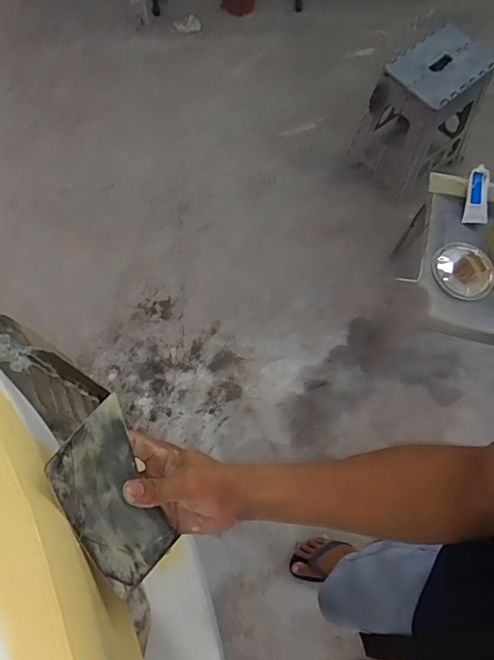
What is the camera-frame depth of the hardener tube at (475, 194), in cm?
116.5
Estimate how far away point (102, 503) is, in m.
0.366
